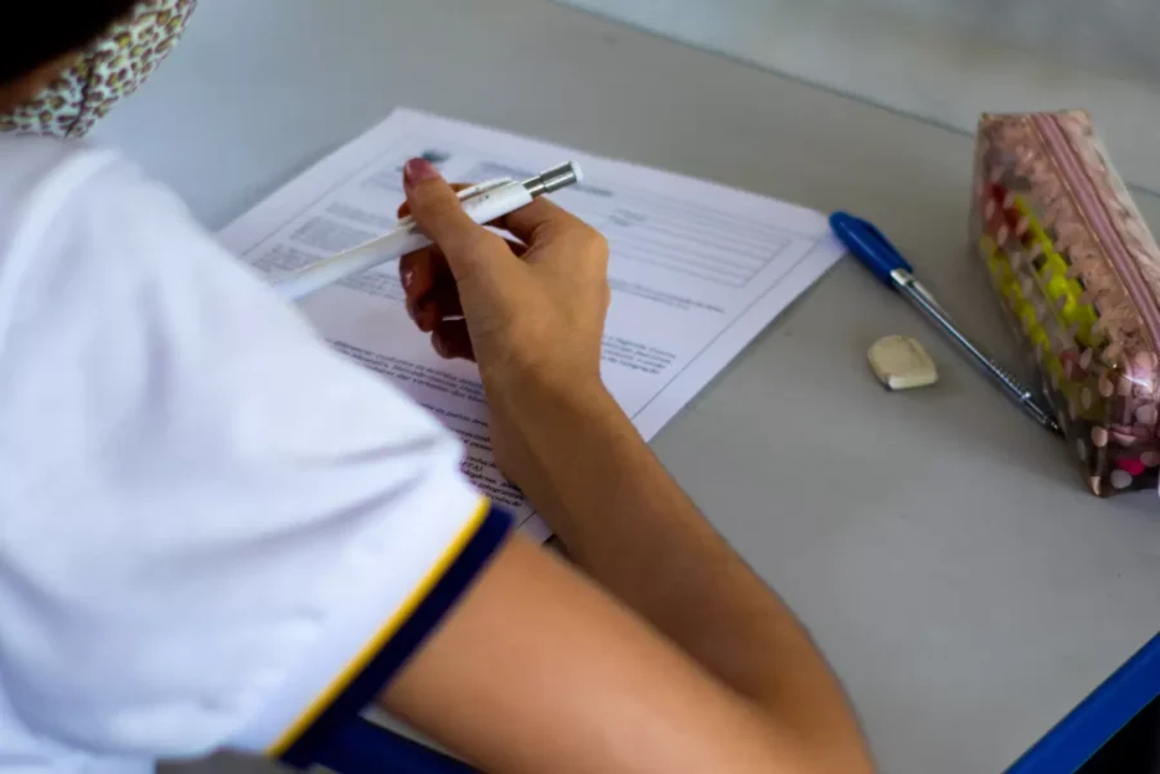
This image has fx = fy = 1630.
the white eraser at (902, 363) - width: 0.021 m.
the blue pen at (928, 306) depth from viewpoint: 0.655 m.
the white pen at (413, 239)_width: 0.011 m.
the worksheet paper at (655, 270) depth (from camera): 0.693 m.
